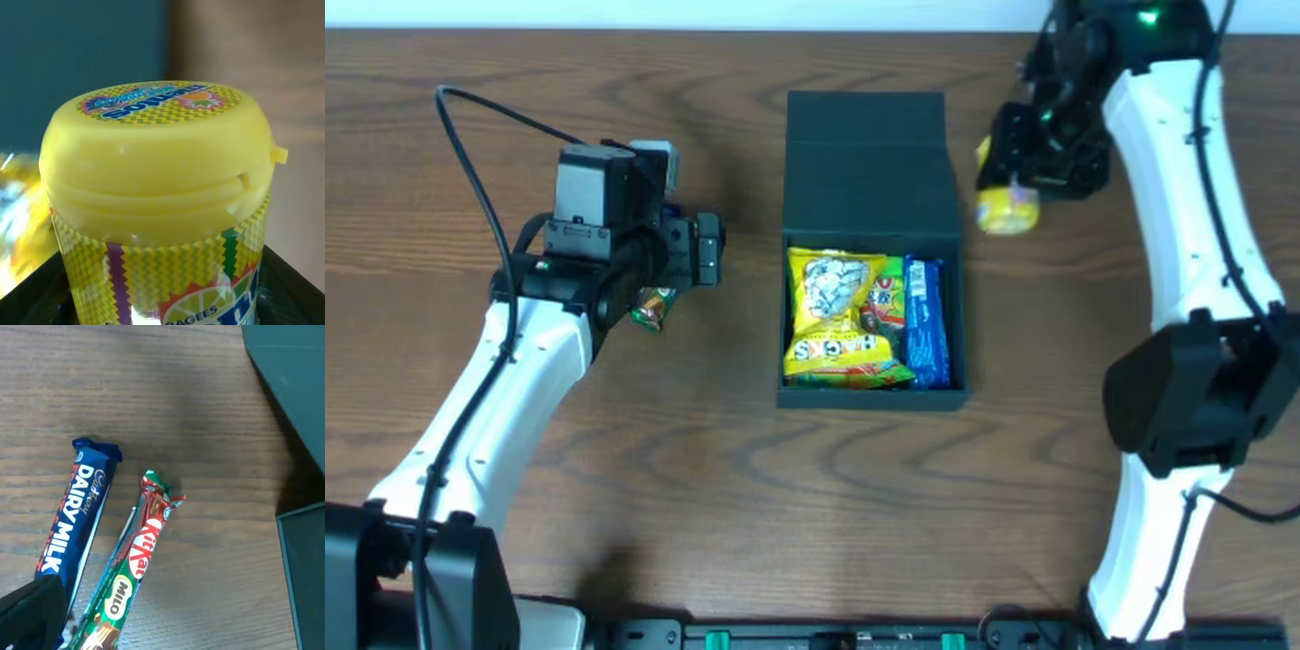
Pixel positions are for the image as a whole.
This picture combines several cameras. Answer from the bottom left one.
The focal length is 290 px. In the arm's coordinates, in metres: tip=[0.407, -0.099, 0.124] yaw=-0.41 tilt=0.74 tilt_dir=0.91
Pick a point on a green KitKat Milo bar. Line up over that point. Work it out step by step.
Green KitKat Milo bar: at (135, 565)
Going straight down, the gripper lands at: (155, 575)
Offset right in the picture ≈ -0.017 m
Offset up in the picture ≈ 0.008 m
Picture right, in the arm's axes = (cos(yaw), sin(yaw)) = (cos(-0.41), sin(-0.41)) = (0.917, -0.399)
Picture up, in the arm's axes = (-sin(yaw), cos(yaw)) = (0.399, 0.917)
Move = offset right × picture right + offset up × picture up = -0.017 × (0.917, -0.399) + 0.008 × (0.399, 0.917) = (-0.012, 0.014) m
New position = tip + move = (0.407, -0.099) + (-0.012, 0.014) = (0.395, -0.085) m
Distance to move = √((-0.012)² + 0.014²) = 0.018 m
Lined up to begin with (within 0.02 m)? 0.018 < 0.02, so yes
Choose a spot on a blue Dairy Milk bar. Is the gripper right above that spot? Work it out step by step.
Blue Dairy Milk bar: at (77, 519)
Going straight down, the gripper lands at: (155, 575)
Offset right in the picture ≈ -0.056 m
Offset up in the picture ≈ 0.037 m
Picture right, in the arm's axes = (cos(yaw), sin(yaw)) = (cos(-0.41), sin(-0.41)) = (0.917, -0.399)
Picture up, in the arm's axes = (-sin(yaw), cos(yaw)) = (0.399, 0.917)
Move = offset right × picture right + offset up × picture up = -0.056 × (0.917, -0.399) + 0.037 × (0.399, 0.917) = (-0.037, 0.056) m
New position = tip + move = (0.407, -0.099) + (-0.037, 0.056) = (0.370, -0.043) m
Distance to move = √((-0.037)² + 0.056²) = 0.067 m
Lined up (within 0.02 m)? 0.067 ≥ 0.02, so no
